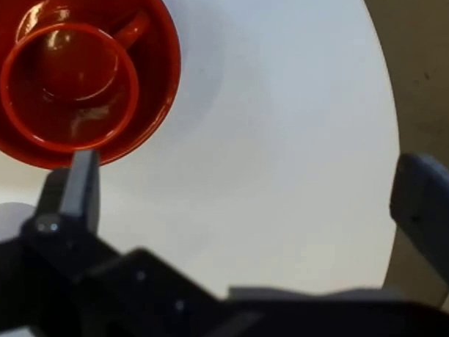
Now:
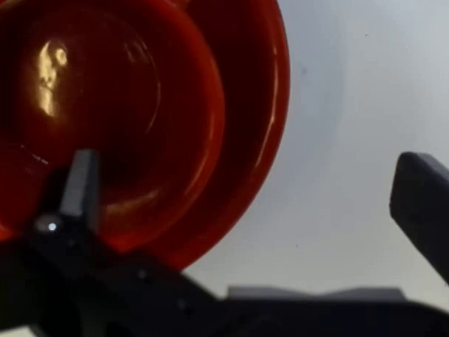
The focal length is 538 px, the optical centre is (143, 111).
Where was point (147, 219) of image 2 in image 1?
[94, 139]
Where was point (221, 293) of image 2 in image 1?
[132, 178]
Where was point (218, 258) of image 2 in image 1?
[133, 160]
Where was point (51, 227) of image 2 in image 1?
on the gripper
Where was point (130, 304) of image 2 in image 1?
on the gripper
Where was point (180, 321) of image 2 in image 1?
on the gripper
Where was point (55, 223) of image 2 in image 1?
on the gripper
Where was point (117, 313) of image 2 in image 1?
on the gripper
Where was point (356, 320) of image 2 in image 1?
on the gripper
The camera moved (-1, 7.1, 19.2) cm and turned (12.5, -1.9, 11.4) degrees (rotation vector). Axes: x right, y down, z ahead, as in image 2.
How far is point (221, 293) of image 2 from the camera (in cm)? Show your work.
Match in image 1: (132, 178)
Lens distortion: small
With the camera's turn undone = (132, 178) rotated by (-12.5, 1.9, -11.4) degrees = (176, 301)
Parallax in x = 176 - 221 = -45 px
Pixels from centre = 176 - 143 = 33 px
Depth = (focal length × move right - pixels from centre × move ahead) / parallax = (538 × (-1) - 33 × 19.2) / (-45) = (-538 - 633.6) / (-45) = -1171.6 / (-45) = 26.0 cm
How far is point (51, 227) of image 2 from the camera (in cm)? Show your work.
Match in image 1: it moves with the camera, so can't triangulate
Depth ≈ 11.3 cm
